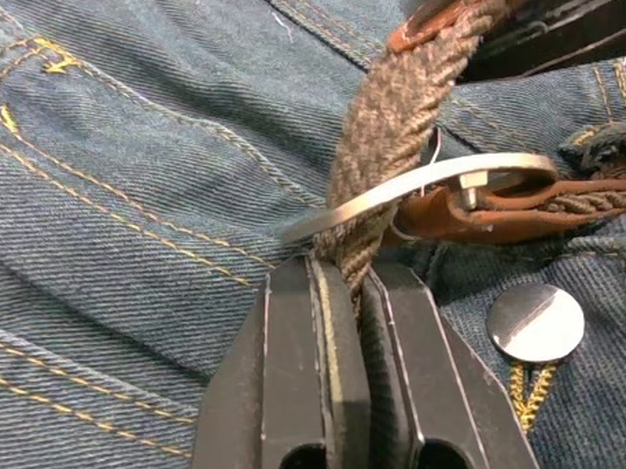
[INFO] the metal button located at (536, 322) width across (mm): 16
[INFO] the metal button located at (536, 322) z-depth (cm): 9.1
